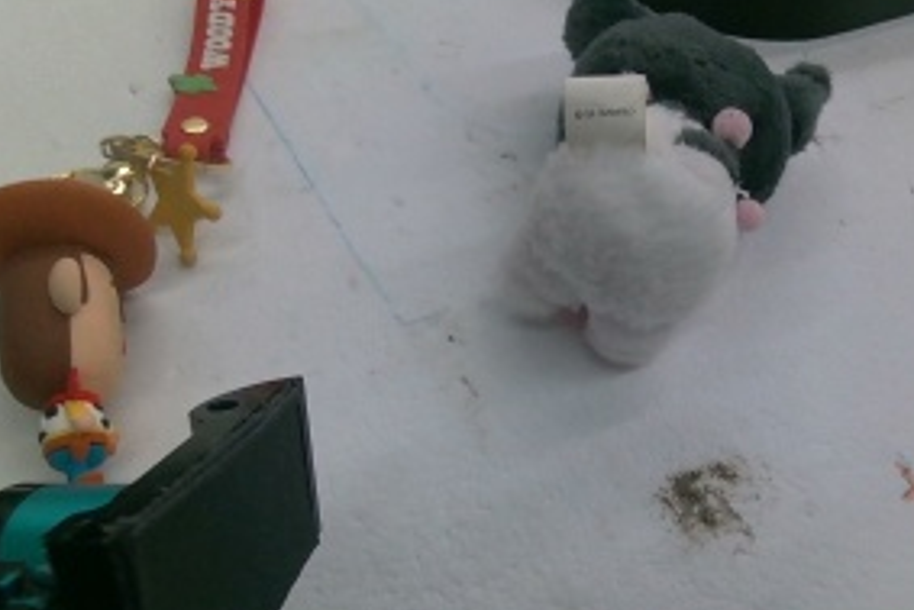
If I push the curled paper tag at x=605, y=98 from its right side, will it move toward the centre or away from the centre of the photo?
Toward the centre
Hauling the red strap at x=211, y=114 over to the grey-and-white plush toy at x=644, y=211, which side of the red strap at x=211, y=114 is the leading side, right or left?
Right
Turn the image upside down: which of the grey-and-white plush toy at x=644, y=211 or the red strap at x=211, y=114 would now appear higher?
The grey-and-white plush toy
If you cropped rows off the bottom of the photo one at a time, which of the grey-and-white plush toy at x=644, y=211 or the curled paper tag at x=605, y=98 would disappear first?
The grey-and-white plush toy
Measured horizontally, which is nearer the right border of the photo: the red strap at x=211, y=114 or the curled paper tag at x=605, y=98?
The curled paper tag
